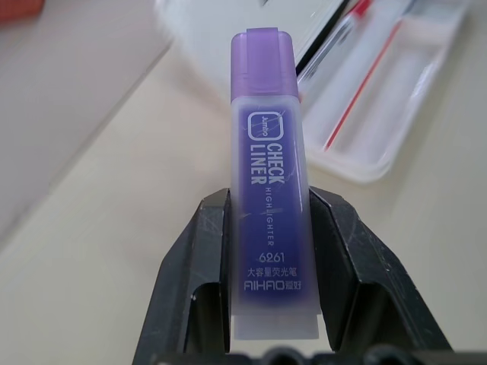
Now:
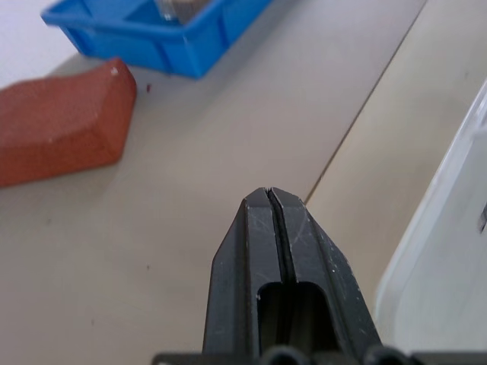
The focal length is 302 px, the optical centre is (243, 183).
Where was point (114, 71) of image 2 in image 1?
out of view
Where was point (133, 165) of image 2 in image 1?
[47, 41]
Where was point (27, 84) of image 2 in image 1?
out of view
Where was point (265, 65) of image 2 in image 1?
out of view
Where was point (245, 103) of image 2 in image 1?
out of view
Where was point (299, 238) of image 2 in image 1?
on the gripper
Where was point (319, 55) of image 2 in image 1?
out of view
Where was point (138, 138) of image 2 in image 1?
[50, 21]
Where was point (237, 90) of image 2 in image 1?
out of view
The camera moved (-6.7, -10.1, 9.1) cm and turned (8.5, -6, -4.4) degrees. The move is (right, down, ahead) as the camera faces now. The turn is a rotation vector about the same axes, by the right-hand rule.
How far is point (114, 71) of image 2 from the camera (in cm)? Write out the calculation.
In image 1: out of view, so can't triangulate
Depth by eye ≈ 28.3 cm
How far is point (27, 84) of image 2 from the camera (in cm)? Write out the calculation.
In image 1: out of view, so can't triangulate
Depth by eye ≈ 30.7 cm
